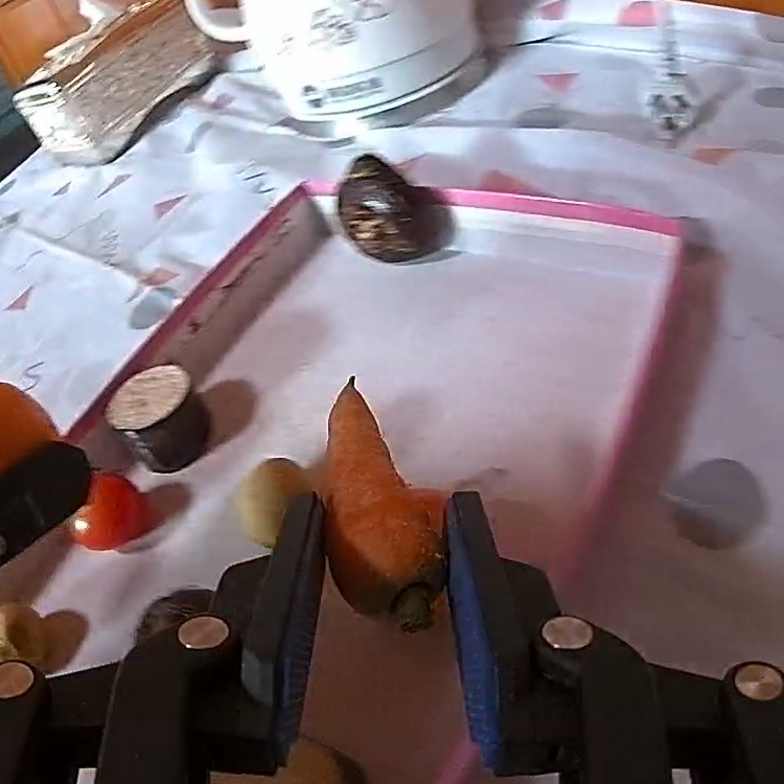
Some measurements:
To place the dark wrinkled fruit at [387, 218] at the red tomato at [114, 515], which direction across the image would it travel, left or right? left
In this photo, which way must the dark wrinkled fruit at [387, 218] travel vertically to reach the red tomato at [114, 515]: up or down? down
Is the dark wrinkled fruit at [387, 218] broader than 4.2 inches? no
